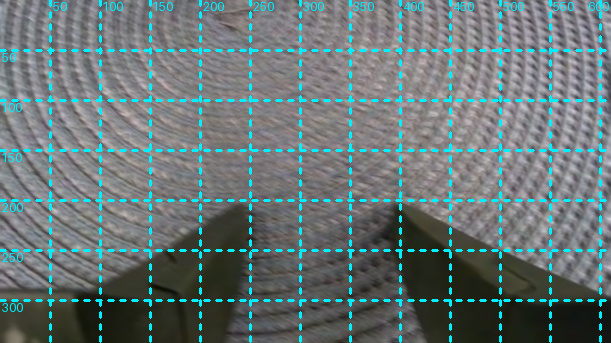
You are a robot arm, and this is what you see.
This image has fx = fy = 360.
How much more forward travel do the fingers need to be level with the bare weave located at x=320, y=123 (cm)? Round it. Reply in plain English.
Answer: In the gripper's forward direction, the gap from the tips to the bare weave located at x=320, y=123 measures 2 cm.
